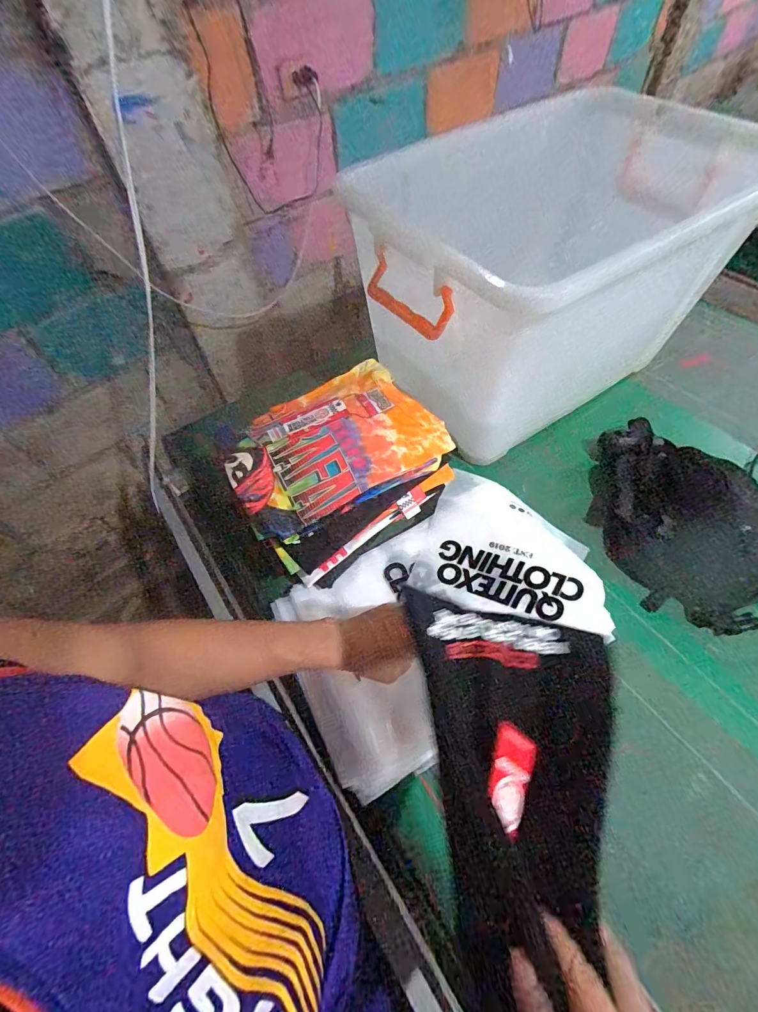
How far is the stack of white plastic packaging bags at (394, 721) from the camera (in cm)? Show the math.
Edges: (320, 735), (586, 550)
Physical span ≈ 44.4 cm
Apparent span = √((586 - 320)² + (735 - 550)²) = 324 px
Focal length ≈ 400 px
Distance from the camera = focal length × physical span / apparent span = 400 × 44.4 / 324 = 54.8 cm
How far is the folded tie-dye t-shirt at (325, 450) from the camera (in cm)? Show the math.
Edges: (243, 508), (432, 413)
Physical span ≈ 30.5 cm
Apparent span = √((432 - 243)² + (508 - 413)²) = 212 px
Distance from the camera = focal length × physical span / apparent span = 400 × 30.5 / 212 = 57.5 cm
